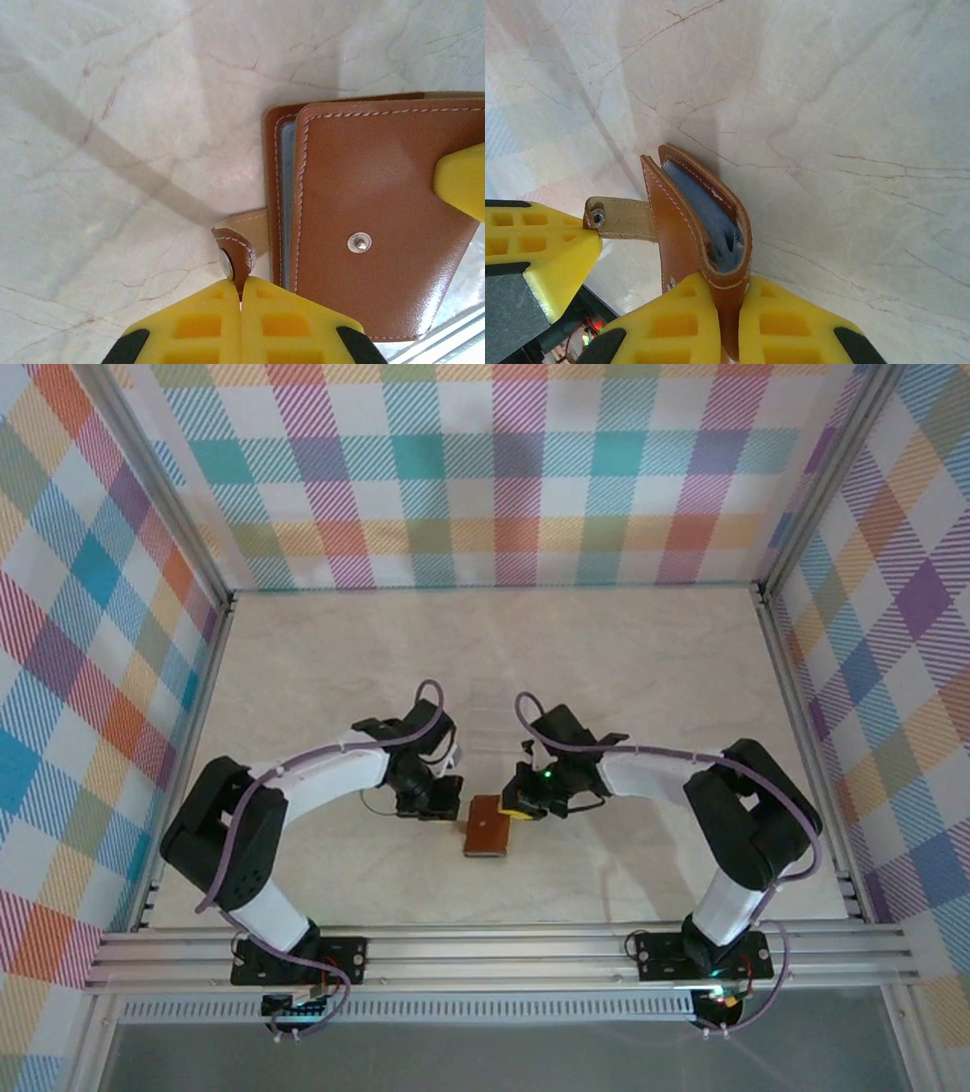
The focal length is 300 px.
Is the card holder at x=684, y=228 left or right of the robot hand? Answer in a sentence.
In this image, the card holder at x=684, y=228 sits on the gripper's left.
Going by the picture from the wrist, should the gripper shift up or shift down to point at the card holder at x=684, y=228? Answer in a sentence.
For the jaws to point directly at the card holder at x=684, y=228, the camera frame direction is up.
